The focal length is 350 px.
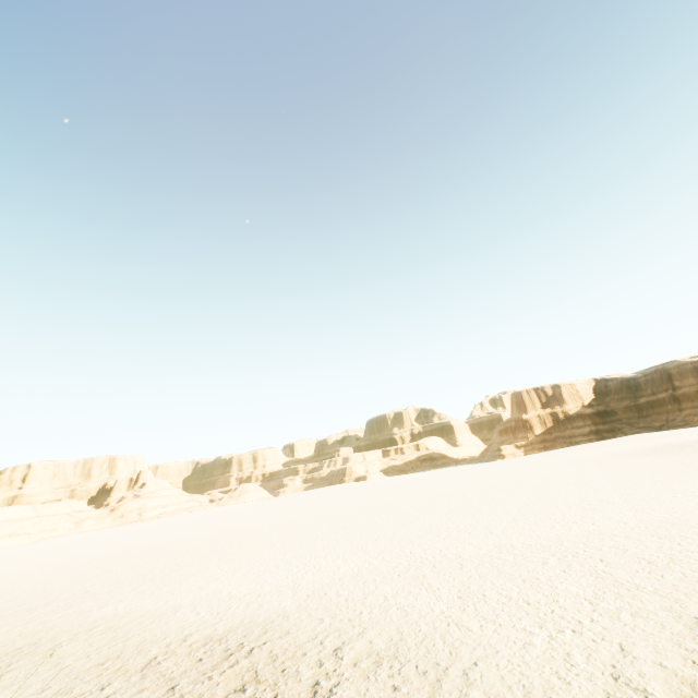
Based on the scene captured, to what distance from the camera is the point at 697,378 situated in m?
68.6

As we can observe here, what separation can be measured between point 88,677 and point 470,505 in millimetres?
16825

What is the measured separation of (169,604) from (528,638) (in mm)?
9353

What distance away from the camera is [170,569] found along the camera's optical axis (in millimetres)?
14969

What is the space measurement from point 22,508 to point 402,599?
107 metres

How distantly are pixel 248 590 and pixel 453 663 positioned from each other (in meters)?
7.09

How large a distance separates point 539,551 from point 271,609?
657cm

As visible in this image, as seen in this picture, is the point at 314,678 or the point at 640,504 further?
the point at 640,504

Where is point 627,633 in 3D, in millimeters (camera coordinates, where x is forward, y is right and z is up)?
(4555, 3637, -3708)

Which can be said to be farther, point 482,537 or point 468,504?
point 468,504

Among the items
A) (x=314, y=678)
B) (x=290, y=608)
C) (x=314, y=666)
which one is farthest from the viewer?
(x=290, y=608)

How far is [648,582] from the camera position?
5.89 meters

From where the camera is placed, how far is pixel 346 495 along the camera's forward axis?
49156 millimetres

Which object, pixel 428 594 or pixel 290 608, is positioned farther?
pixel 290 608

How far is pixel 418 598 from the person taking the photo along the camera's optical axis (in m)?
6.98

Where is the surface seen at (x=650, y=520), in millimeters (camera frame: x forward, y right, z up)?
(9625, 8317, -4737)

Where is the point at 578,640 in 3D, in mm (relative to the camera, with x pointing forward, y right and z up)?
(4574, 3009, -3824)

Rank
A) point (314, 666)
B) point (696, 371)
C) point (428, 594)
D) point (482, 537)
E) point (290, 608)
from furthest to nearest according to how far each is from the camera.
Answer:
point (696, 371), point (482, 537), point (290, 608), point (428, 594), point (314, 666)

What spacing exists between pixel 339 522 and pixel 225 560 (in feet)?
24.7

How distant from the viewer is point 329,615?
6.88m

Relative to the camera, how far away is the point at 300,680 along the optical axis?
189 inches

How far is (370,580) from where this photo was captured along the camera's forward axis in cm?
865

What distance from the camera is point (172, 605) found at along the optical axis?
9461 millimetres
